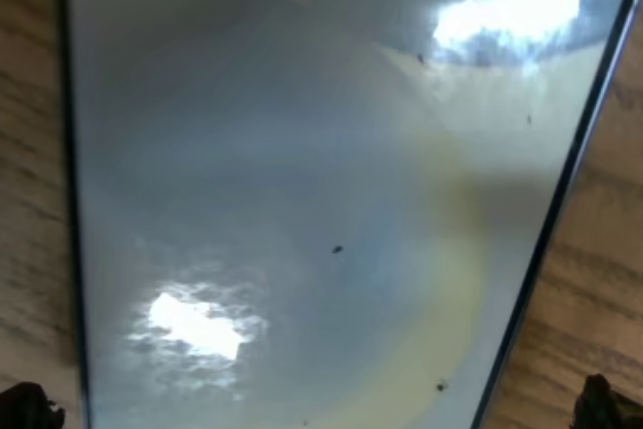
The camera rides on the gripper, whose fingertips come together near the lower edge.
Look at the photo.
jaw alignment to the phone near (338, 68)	right: 0 in, up: 2 in
